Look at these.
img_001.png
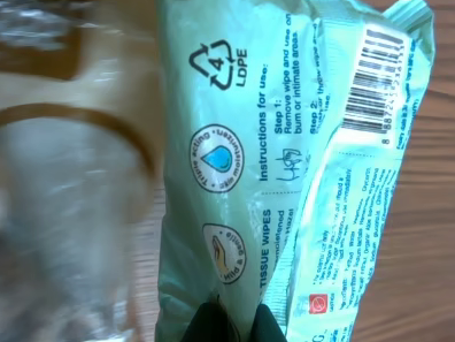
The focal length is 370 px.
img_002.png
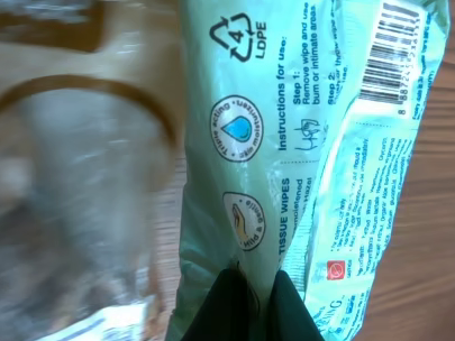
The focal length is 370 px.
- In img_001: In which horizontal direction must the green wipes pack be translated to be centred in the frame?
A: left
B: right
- A
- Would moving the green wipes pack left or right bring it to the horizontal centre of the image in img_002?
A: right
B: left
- B
